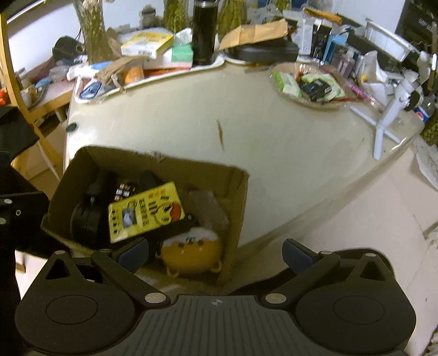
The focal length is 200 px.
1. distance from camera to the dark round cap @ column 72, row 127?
Its depth is about 0.363 m.
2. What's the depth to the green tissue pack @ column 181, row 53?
It's about 0.446 m away.
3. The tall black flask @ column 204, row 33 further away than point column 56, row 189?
Yes.
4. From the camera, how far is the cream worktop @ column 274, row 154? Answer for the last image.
It's roughly 0.356 m from the lens.
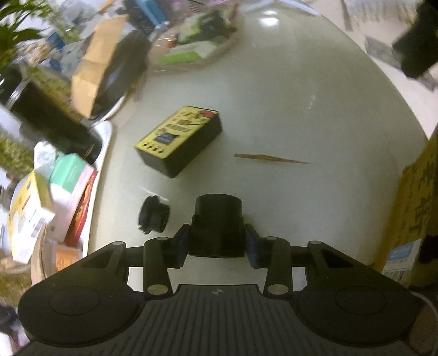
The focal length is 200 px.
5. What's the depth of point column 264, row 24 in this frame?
Around 0.317 m.
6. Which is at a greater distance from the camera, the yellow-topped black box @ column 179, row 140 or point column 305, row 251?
The yellow-topped black box @ column 179, row 140 is farther.
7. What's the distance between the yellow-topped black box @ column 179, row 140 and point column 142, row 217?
Somewhere around 0.083 m.
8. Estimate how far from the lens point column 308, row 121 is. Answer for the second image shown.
Roughly 0.196 m.
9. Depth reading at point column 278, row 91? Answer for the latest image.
Maybe 0.229 m.
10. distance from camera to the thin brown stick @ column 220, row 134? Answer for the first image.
It's about 0.371 m away.
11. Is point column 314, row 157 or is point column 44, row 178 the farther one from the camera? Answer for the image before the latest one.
Looks like point column 44, row 178.
